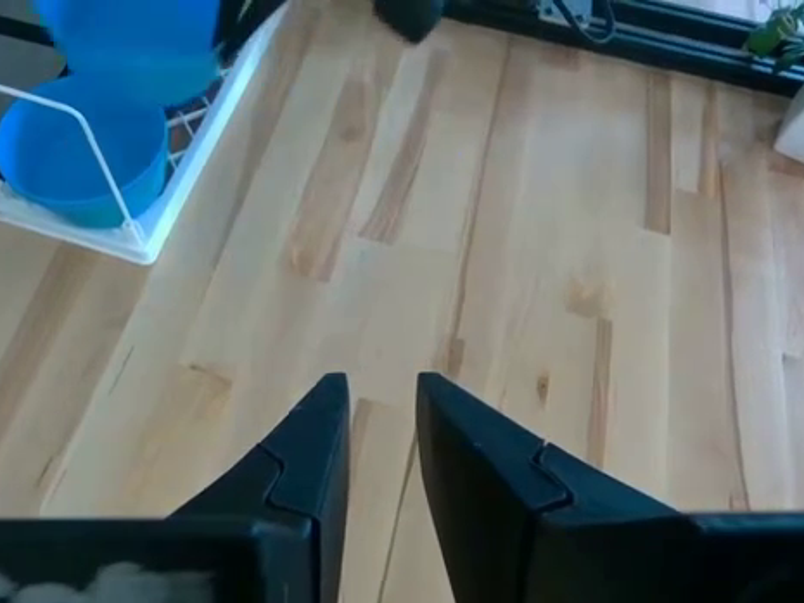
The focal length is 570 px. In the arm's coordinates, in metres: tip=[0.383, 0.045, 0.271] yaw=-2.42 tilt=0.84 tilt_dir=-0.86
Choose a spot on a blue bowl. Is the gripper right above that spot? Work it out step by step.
Blue bowl: pixel (45, 161)
Where the gripper would land: (355, 541)
Gap right in the image ≈ -0.237 m
Gap up in the image ≈ 0.267 m
Image right, in the arm's axes = (cos(yaw), sin(yaw)) = (cos(-2.42), sin(-2.42)) = (-0.751, -0.661)
Image up, in the arm's axes = (-sin(yaw), cos(yaw)) = (0.661, -0.751)
Move = gap right * image right + gap up * image up = -0.237 * (-0.751, -0.661) + 0.267 * (0.661, -0.751) = (0.354, -0.044) m
Target = tip + move = (0.383, 0.045) + (0.354, -0.044) = (0.737, 0.001) m
Length of the move = sqrt(0.354^2 + (-0.044)^2) = 0.357 m
Lined up (within 0.02 m)? 0.357 >= 0.02, so no
